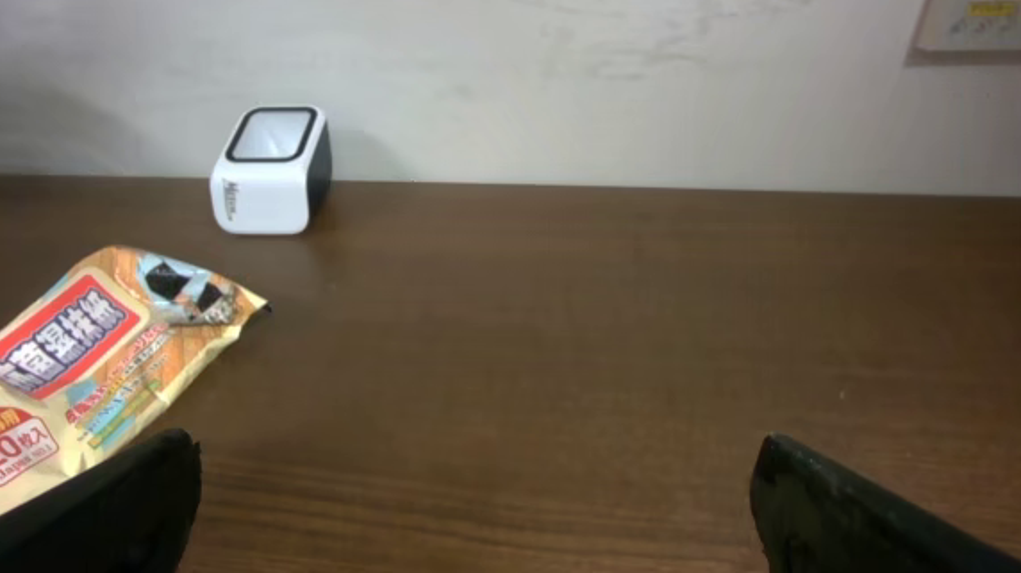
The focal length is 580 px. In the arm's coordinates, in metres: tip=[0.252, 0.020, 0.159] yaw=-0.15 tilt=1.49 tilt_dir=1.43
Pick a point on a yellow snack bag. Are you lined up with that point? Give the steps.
Yellow snack bag: pixel (36, 397)
Spot straight below the gripper: below the picture
Offset right in the picture ≈ -0.235 m
Offset up in the picture ≈ 0.157 m
Picture right, in the arm's axes = (cos(yaw), sin(yaw)) = (cos(-0.15), sin(-0.15)) = (0.989, -0.149)
Picture up, in the arm's axes = (-sin(yaw), cos(yaw)) = (0.149, 0.989)
Move = offset right × picture right + offset up × picture up = -0.235 × (0.989, -0.149) + 0.157 × (0.149, 0.989) = (-0.209, 0.190) m
Target = tip + move = (0.252, 0.020) + (-0.209, 0.190) = (0.043, 0.210) m
Length of the move = √((-0.209)² + 0.190²) = 0.282 m
Lined up (within 0.02 m)? 0.282 ≥ 0.02, so no
